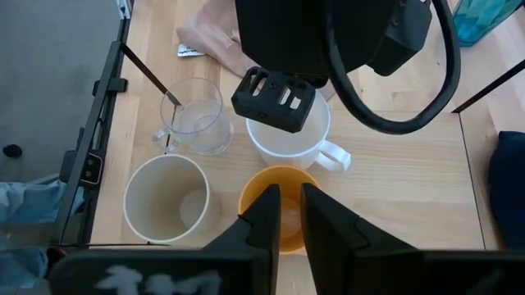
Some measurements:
Project the fingertip-to-beige cup @ (172, 207) vector onto the approach axis: how long is it?
1. 19 centimeters
2. 12 centimeters

1.

How much space is there between your fingertips and the orange cup @ (287, 176)?
1. 16 centimeters
2. 11 centimeters

1.

How much should the hand move in the plane at right angles to the fingers to point right at the beige cup @ (172, 207)?
1. right: 12 centimeters, down: 13 centimeters
2. left: 12 centimeters, down: 13 centimeters
3. right: 12 centimeters, up: 13 centimeters
4. left: 12 centimeters, up: 13 centimeters

2.

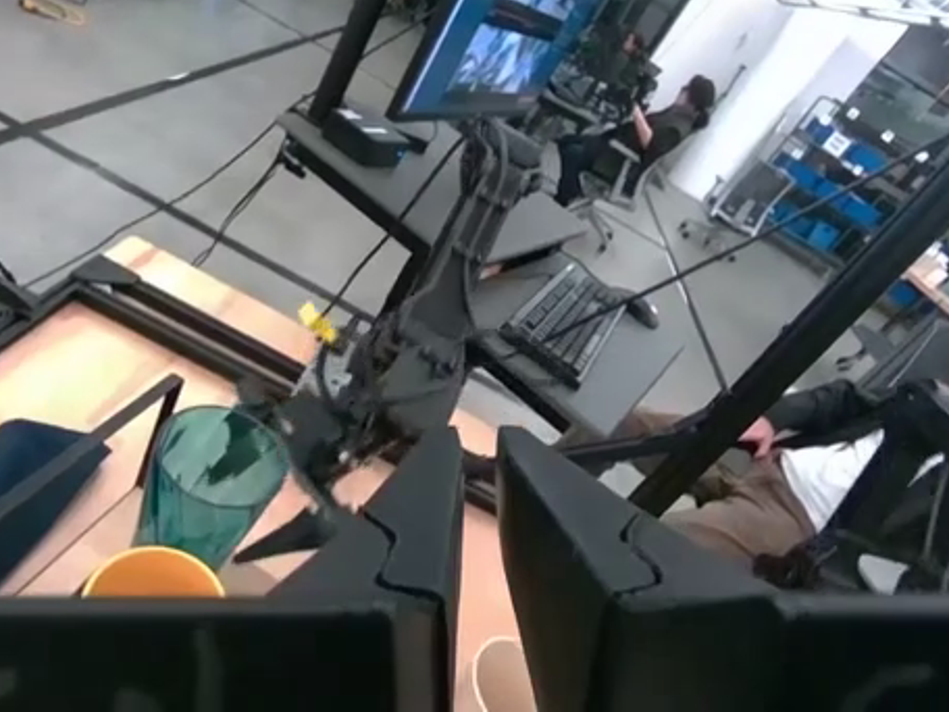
Project the fingertip-to-orange cup @ (152, 569) vector onto the approach axis: how long is it?
1. 15 centimeters
2. 26 centimeters

2.

How much should the hand move in the plane at right angles to the fingers to point right at the orange cup @ (152, 569)?
1. left: 18 centimeters, down: 23 centimeters
2. right: 18 centimeters, up: 23 centimeters
3. right: 18 centimeters, down: 23 centimeters
4. left: 18 centimeters, up: 23 centimeters

1.

